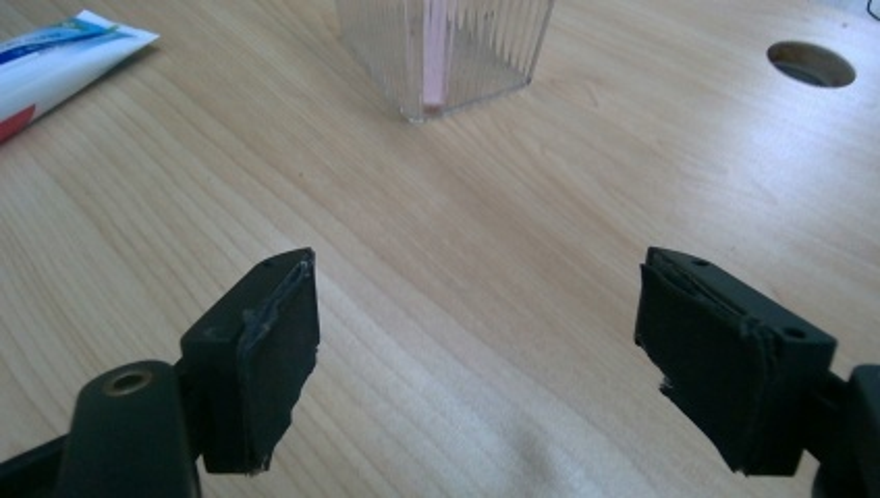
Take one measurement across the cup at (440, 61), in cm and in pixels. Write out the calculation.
Physical size ≈ 10.1 cm
Edge pixels: (358, 61), (536, 61)
Apparent size = 536 - 358 = 178 px
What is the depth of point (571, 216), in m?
0.203
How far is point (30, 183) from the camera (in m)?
0.208
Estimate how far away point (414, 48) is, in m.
0.200
